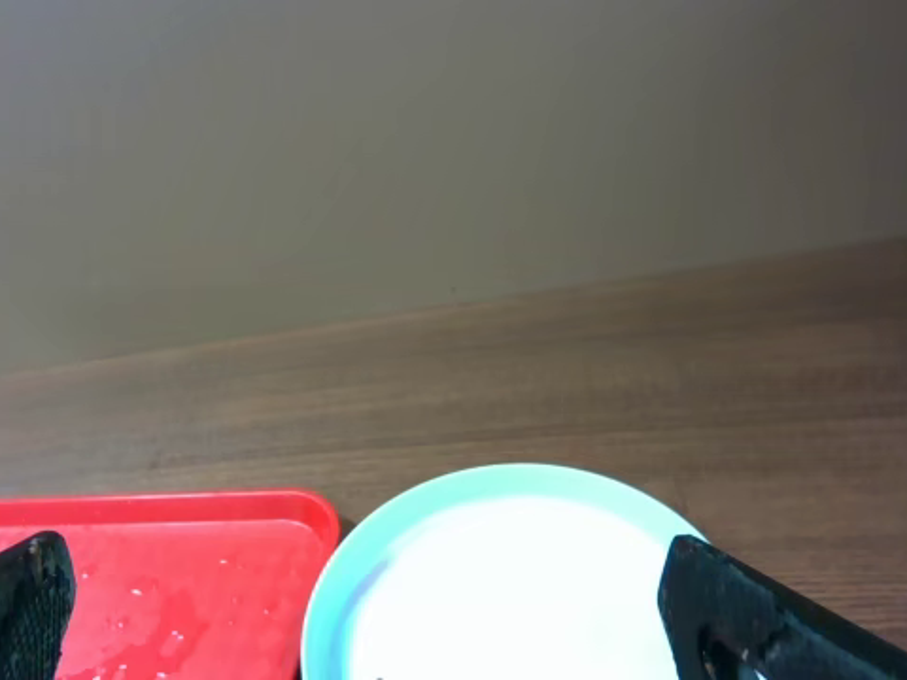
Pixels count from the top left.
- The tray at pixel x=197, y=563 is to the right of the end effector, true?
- no
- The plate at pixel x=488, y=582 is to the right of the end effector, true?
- yes
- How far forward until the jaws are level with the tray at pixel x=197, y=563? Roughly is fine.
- 21 centimetres
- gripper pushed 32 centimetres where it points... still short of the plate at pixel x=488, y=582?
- no
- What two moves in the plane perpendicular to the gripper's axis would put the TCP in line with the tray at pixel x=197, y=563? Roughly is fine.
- left: 10 centimetres; down: 21 centimetres
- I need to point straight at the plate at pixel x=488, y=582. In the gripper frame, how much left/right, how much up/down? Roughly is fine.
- right: 6 centimetres; down: 16 centimetres
